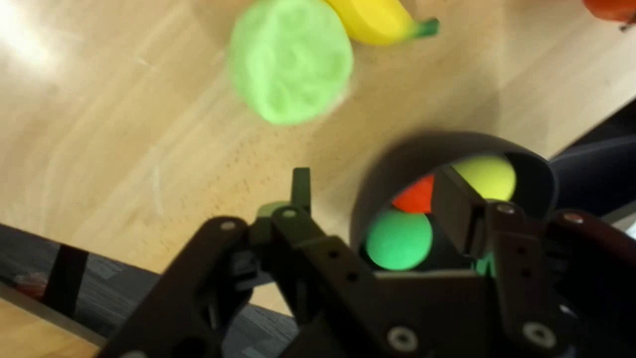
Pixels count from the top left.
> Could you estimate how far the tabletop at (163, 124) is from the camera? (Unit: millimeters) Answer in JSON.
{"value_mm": 235}
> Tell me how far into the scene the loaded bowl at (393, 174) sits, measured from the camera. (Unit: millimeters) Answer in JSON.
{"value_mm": 264}
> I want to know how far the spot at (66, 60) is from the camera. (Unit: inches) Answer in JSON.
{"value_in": 7.8}
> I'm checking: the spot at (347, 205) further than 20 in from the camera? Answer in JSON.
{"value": false}
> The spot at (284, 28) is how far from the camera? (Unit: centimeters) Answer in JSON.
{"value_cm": 17.5}
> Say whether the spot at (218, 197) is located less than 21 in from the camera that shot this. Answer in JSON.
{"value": true}
